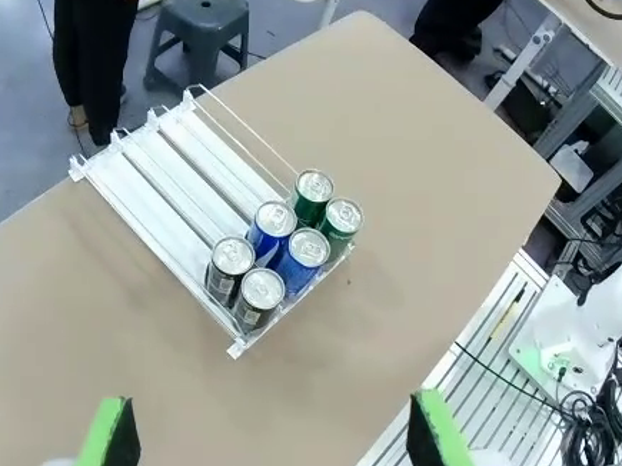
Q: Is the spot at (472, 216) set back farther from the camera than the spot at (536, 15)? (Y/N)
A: N
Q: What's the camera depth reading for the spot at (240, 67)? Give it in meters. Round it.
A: 2.0
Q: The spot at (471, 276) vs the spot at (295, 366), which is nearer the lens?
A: spot at (295, 366)
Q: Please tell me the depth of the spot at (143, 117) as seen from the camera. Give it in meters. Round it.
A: 1.9
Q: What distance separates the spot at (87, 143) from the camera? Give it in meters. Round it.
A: 1.8
